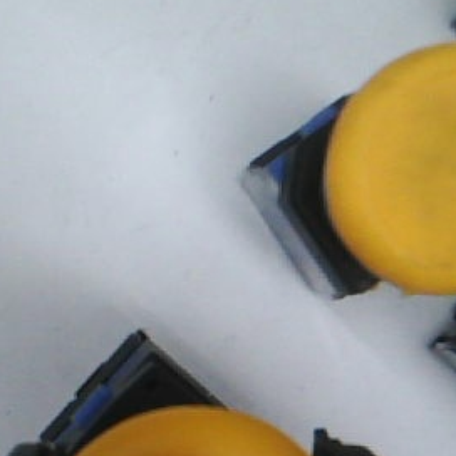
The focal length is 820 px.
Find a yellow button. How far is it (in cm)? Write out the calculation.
Pixel: (448, 151)
Endpoints: (447, 46), (447, 292)
Size in pixels = 292 - 46 = 246 px
Physical size ≈ 3.6 cm
Depth = focal length * physical size / size in pixels = 820 * 3.6 / 246 = 12.0 cm
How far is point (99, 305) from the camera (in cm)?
19.6
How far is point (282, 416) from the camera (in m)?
0.201
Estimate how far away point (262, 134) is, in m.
0.196
